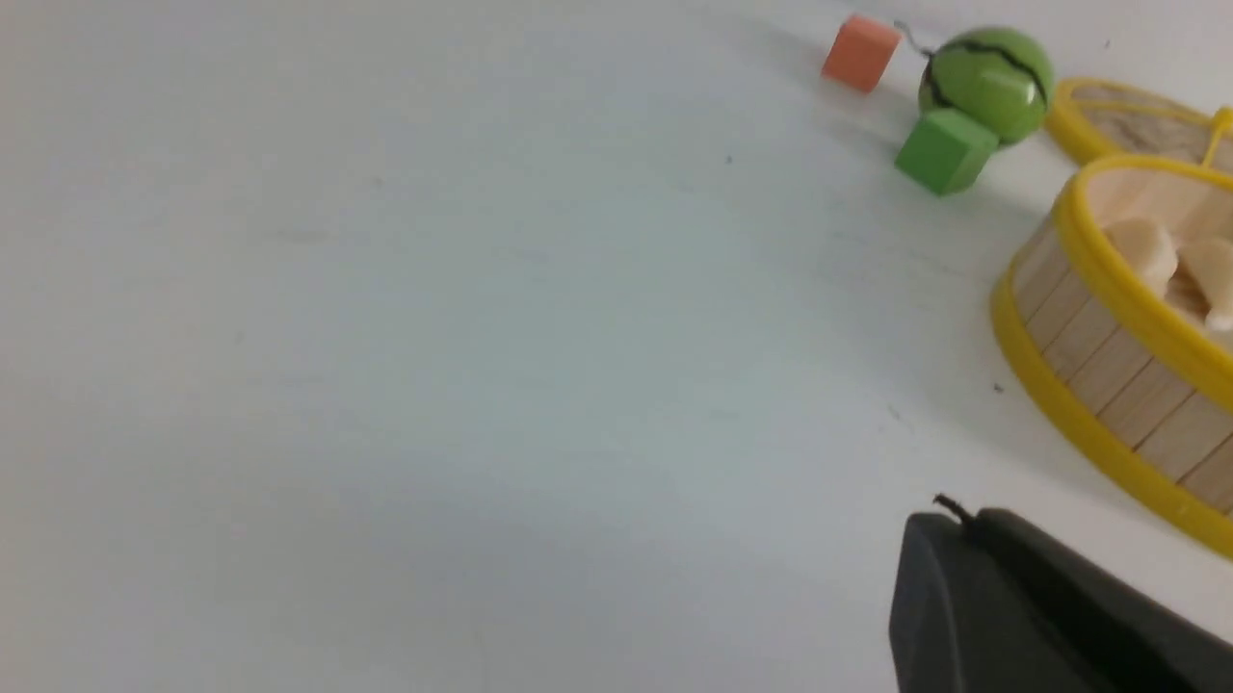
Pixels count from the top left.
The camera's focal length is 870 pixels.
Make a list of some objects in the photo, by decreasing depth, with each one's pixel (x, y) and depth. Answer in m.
red cube: [863, 47]; 0.558 m
green toy watermelon: [1001, 78]; 0.487 m
green cube: [946, 151]; 0.475 m
beige toy: [1148, 249]; 0.390 m
yellow round tray: [1134, 379]; 0.322 m

